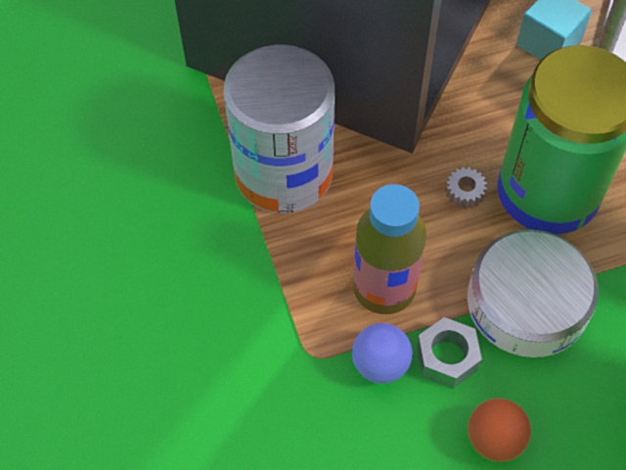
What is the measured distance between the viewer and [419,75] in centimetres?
69.5

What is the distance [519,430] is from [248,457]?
0.574ft

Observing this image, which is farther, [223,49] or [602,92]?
[223,49]

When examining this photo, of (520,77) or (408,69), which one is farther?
(520,77)

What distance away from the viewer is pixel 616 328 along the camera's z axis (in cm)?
70.5

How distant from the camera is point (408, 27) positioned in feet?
2.17

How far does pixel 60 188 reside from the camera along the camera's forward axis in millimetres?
764

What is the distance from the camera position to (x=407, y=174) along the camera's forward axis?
76.6cm

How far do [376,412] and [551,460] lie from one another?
118 millimetres

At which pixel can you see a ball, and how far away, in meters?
(381, 352), 0.654 meters

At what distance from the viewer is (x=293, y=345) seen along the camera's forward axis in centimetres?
70.0

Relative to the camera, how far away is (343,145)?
0.78m

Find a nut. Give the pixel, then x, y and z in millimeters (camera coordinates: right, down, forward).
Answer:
(455,337), at (97, 70, 690)

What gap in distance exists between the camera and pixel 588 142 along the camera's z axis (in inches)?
25.09

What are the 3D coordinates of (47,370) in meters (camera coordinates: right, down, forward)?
(-0.181, 0.093, 0.692)

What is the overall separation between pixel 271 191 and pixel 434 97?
0.16 meters

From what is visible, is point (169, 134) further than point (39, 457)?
Yes

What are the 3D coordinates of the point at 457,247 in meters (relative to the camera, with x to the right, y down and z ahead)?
(0.105, 0.009, 0.736)

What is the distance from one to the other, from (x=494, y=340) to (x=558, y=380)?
51 mm
